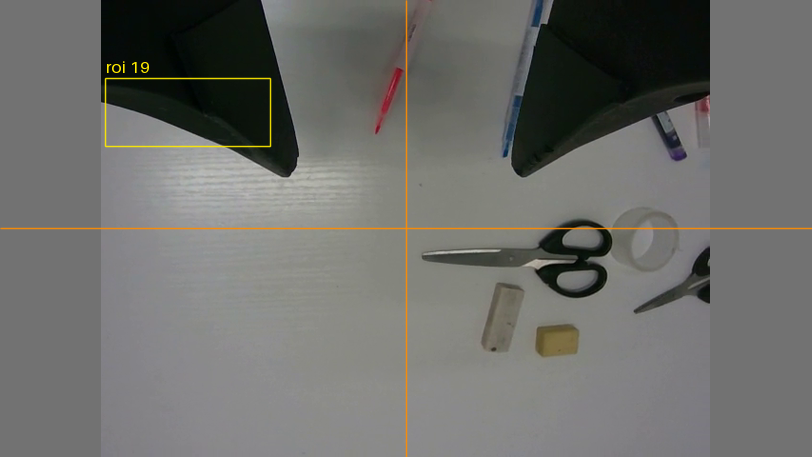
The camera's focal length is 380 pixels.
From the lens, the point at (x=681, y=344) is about 0.347 m away.
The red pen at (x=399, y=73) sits 0.252 m from the camera.
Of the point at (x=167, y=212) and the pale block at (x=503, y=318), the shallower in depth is the point at (x=167, y=212).
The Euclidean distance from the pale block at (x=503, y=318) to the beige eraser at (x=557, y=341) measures 0.055 m.
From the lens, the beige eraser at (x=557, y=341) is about 0.306 m away.
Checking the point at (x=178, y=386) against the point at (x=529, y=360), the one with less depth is the point at (x=178, y=386).
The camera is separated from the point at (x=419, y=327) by 0.292 m.
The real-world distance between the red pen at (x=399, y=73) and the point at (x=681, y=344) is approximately 0.353 m.
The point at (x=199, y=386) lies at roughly 0.267 m from the camera.
